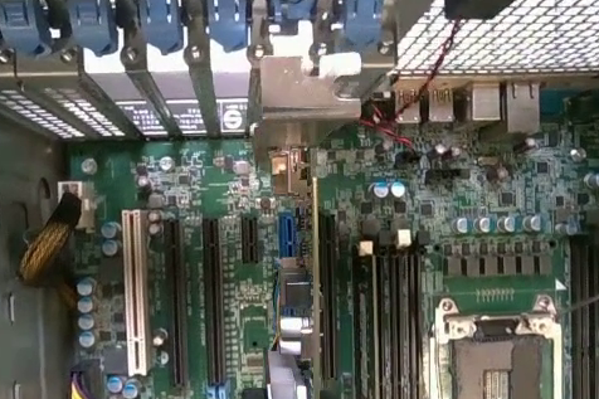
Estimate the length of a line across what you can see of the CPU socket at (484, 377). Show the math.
True span ≈ 7.7 cm
Edge pixels: (427, 380), (562, 375)
Apparent span = √((562 - 427)² + (380 - 375)²) = 135 px
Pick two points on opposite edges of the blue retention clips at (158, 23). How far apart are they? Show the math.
True span ≈ 1.1 cm
Edge pixels: (142, 26), (179, 21)
Apparent span = √((179 - 142)² + (26 - 21)²) = 37 px
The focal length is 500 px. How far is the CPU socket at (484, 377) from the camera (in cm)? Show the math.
Depth = focal length × true span / apparent span = 500 × 7.7 / 135 = 28.5 cm
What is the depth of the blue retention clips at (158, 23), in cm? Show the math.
Depth = focal length × true span / apparent span = 500 × 1.1 / 37 = 14.9 cm
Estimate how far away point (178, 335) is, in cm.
26.3
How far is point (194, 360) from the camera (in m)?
0.272
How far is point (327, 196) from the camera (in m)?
0.272
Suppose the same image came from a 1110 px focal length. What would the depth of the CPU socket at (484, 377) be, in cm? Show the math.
Depth = focal length × true span / apparent span = 1110 × 7.7 / 135 = 63.3 cm
